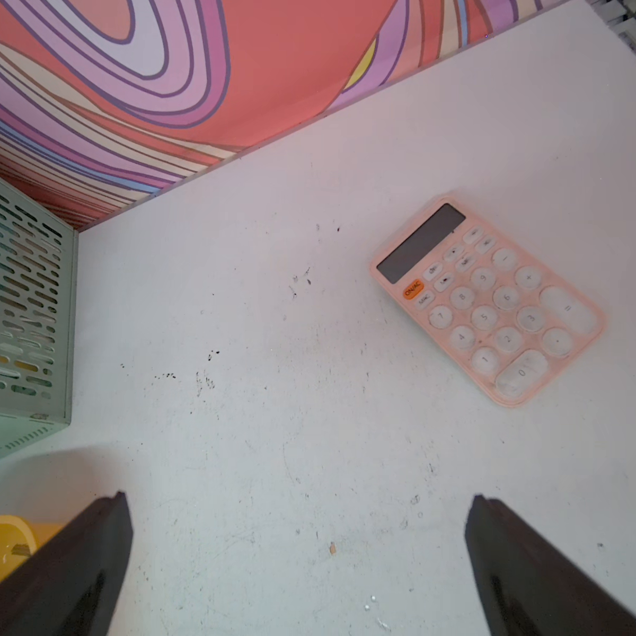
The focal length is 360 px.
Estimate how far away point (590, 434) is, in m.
0.21
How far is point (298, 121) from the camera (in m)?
0.43
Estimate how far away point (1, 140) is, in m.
0.41
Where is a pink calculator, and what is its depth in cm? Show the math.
Pixel: (506, 316)
Opposite edges: (413, 219), (562, 370)
Apparent span = sqrt((562 - 413)^2 + (370 - 219)^2) = 212 px
Real span: about 14.9 cm
Distance from the camera = focal length * real span / apparent span = 360 * 14.9 / 212 = 25.3 cm
